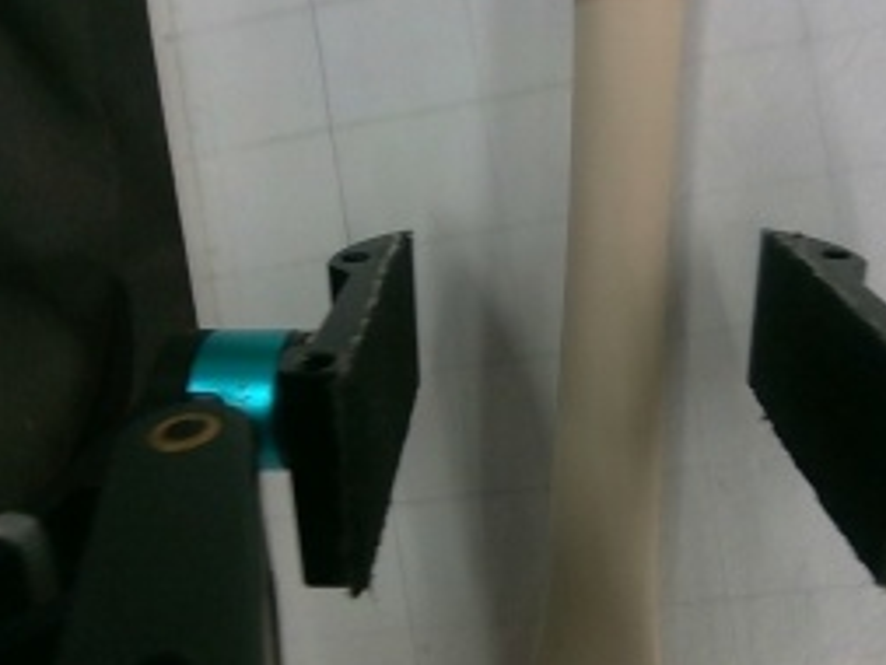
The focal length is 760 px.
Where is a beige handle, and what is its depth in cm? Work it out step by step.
Location: (625, 148)
Endpoints: (569, 260), (667, 264)
Size in pixels = √((667 − 569)² + (264 − 260)²) = 98 px
Real size ≈ 1.2 cm
Distance from the camera = focal length × real size / size in pixels = 760 × 1.2 / 98 = 9.3 cm
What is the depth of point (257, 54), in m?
0.12
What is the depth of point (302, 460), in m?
0.07
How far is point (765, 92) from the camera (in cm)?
11.1
